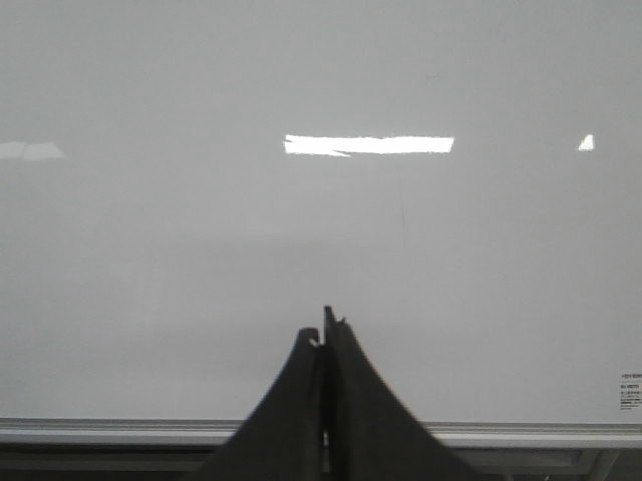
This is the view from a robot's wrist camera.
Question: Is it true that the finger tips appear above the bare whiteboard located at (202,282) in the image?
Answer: no

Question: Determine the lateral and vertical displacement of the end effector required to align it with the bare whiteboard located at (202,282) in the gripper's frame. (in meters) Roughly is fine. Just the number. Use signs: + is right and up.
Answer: -0.09, -0.09

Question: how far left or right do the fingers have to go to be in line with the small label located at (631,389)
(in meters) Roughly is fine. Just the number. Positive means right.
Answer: +0.23

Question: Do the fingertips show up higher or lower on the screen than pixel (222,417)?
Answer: higher

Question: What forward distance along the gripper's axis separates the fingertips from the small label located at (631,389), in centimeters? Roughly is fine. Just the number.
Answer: 21

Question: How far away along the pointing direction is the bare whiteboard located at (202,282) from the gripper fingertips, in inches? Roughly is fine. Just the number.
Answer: 9

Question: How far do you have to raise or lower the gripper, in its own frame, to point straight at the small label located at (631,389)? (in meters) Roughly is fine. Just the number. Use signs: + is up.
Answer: -0.17

